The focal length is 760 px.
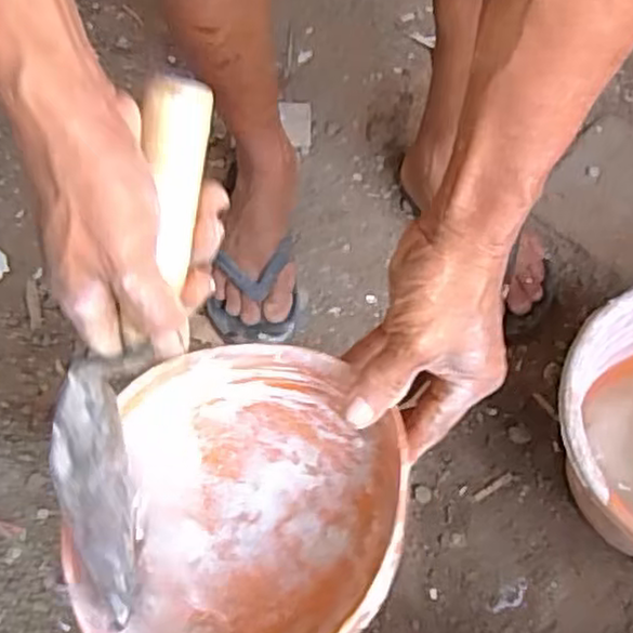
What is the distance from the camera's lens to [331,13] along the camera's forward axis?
3.635 feet

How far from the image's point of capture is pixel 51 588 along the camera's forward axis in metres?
0.77

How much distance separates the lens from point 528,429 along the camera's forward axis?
83.3cm

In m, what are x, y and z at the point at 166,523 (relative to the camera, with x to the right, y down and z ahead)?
(-0.094, 0.130, 0.471)

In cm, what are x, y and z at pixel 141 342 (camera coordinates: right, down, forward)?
(-9.1, 1.3, 38.8)

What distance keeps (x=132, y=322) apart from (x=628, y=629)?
62.3 centimetres

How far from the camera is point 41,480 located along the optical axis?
817 millimetres

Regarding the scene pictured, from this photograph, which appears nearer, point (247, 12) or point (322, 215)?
point (247, 12)

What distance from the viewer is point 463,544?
2.579 feet

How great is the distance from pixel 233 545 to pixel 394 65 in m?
0.79

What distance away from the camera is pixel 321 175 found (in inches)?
38.91

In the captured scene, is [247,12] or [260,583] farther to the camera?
[247,12]

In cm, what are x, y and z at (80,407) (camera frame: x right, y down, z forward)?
(-12.8, 4.9, 40.7)

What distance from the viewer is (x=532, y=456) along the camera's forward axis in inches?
32.27

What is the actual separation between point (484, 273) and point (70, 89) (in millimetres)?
223

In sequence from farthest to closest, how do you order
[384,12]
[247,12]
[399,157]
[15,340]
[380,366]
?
[384,12], [399,157], [15,340], [247,12], [380,366]

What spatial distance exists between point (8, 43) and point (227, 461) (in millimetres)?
278

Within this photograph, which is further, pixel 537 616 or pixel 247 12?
pixel 537 616

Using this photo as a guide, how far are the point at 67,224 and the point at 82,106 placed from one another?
0.168 ft

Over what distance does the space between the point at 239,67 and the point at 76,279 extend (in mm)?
422

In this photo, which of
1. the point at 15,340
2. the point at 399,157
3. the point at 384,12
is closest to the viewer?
the point at 15,340

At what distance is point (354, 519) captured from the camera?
450mm

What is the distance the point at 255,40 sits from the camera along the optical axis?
0.69 m
